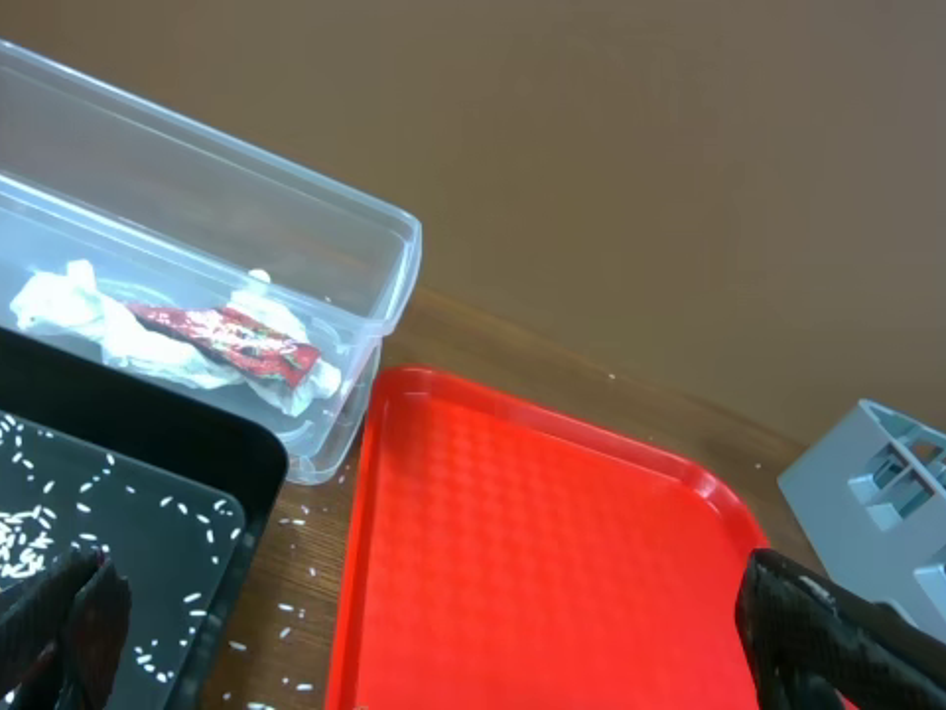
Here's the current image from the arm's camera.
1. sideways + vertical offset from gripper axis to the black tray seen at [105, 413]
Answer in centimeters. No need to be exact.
15 centimeters left; 8 centimeters down
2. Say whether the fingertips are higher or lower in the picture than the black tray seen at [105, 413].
lower
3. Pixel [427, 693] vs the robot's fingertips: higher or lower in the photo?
lower
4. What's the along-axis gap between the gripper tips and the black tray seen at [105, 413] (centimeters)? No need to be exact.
19 centimeters
